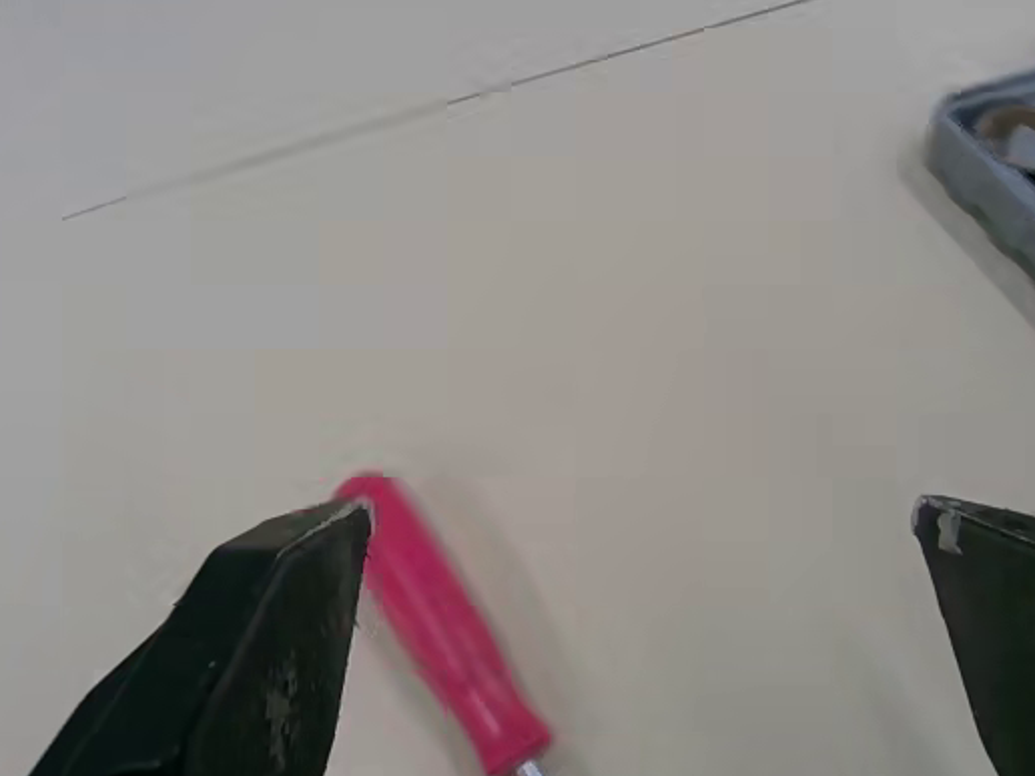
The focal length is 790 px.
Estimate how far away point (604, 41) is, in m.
0.351
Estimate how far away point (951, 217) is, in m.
0.281
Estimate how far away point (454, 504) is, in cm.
22.7
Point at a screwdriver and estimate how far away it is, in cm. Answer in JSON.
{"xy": [440, 626], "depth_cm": 19.3}
